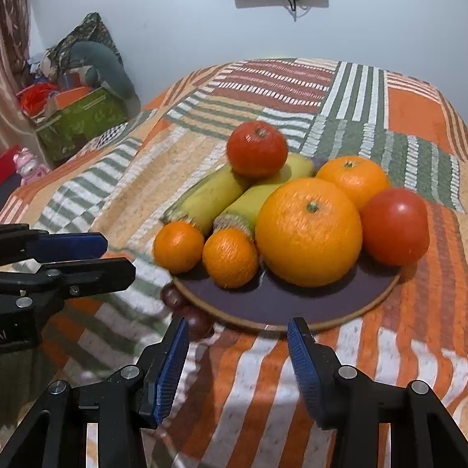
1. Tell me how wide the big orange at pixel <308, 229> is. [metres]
0.062 metres
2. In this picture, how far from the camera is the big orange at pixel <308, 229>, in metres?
0.128 metres
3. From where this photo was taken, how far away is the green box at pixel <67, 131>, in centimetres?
100.8 centimetres
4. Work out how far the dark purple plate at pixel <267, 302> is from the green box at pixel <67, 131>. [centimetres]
147.1 centimetres
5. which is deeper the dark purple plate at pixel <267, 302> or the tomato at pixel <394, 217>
the dark purple plate
